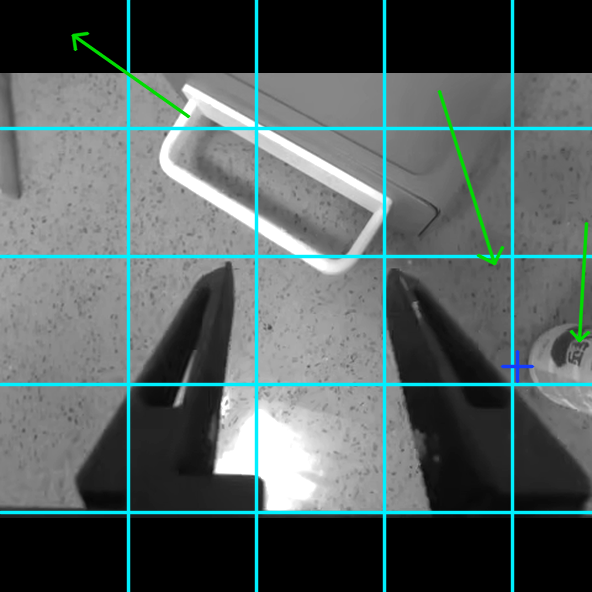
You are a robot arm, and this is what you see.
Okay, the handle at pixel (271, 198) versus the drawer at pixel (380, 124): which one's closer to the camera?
The drawer.
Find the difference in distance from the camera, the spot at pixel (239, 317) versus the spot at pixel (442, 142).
87mm.
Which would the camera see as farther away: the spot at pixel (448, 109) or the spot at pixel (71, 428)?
The spot at pixel (71, 428).
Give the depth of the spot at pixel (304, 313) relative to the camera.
286mm.
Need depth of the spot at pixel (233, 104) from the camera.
234mm.
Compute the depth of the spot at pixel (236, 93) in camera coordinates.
219mm.
